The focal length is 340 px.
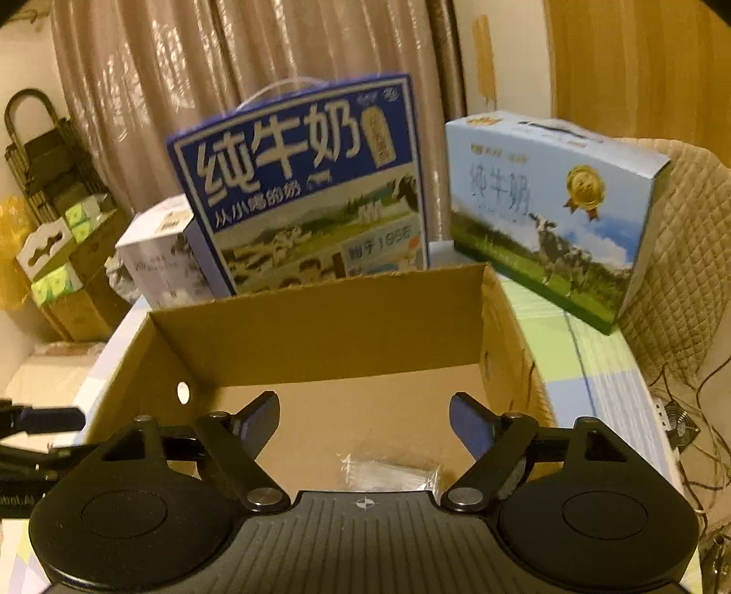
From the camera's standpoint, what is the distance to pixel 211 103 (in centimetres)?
112.1

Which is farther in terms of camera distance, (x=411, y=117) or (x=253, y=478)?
(x=411, y=117)

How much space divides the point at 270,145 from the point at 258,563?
11.11 inches

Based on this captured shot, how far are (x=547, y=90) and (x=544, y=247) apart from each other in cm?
25.8

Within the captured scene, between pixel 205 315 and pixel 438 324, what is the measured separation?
0.22 m

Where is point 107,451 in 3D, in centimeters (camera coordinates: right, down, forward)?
(-6.3, 3.3, 6.1)

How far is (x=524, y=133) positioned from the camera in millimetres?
313

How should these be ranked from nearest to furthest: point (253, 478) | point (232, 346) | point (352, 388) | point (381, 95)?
point (253, 478) → point (381, 95) → point (232, 346) → point (352, 388)

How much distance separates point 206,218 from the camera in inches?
10.19

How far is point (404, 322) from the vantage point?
1.010ft

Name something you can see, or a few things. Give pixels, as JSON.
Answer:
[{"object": "quilted chair", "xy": [685, 256]}]

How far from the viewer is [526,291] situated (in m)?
0.42

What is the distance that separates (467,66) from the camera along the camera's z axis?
2.828 feet

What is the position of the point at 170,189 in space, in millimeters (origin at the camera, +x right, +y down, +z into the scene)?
(-934, -611, 1372)

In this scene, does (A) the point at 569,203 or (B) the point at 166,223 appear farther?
(B) the point at 166,223

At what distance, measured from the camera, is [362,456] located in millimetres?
298

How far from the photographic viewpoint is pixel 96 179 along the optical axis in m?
1.35

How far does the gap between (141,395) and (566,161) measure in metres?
0.48
